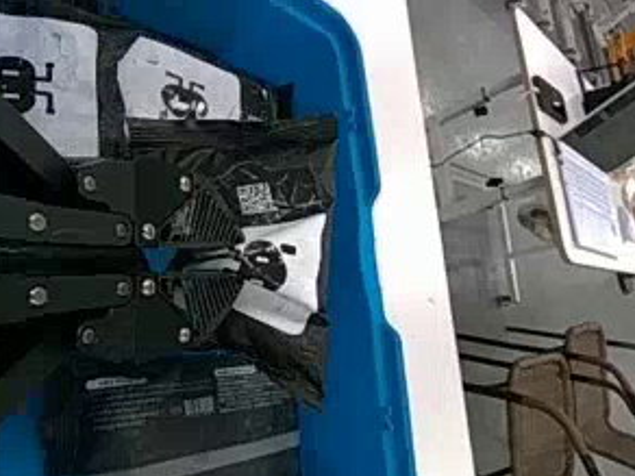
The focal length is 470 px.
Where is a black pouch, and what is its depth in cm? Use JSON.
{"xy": [172, 433], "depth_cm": 20.7}
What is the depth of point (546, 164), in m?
0.972
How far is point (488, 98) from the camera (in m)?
1.199
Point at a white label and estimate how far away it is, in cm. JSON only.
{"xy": [38, 48], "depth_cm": 18.5}
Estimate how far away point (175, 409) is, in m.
0.210
